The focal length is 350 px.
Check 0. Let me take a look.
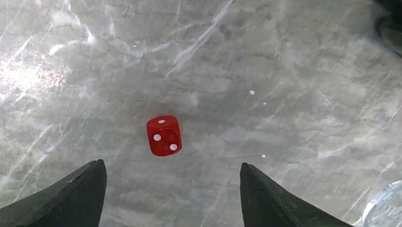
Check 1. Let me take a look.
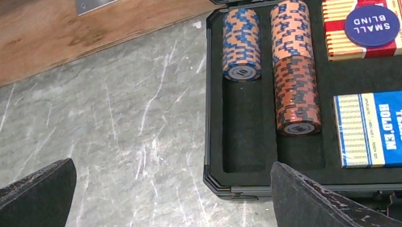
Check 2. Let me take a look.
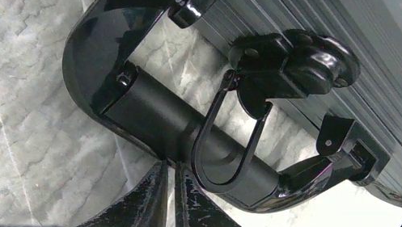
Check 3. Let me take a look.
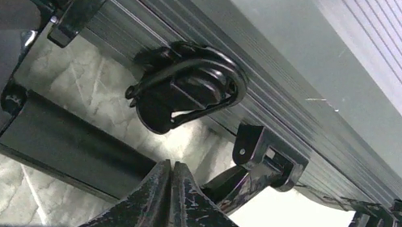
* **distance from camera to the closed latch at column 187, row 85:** 12.3 cm
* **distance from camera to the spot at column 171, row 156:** 18.5 cm
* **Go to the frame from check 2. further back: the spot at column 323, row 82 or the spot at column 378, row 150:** the spot at column 378, row 150
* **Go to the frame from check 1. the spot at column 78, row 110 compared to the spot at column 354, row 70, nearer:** the spot at column 354, row 70
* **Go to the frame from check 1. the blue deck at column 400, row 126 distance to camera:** 29.8 cm
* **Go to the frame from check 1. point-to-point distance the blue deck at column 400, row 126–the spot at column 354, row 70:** 6.7 cm
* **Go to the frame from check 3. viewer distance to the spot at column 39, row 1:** 10.3 cm
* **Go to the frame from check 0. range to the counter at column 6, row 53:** 17.2 cm
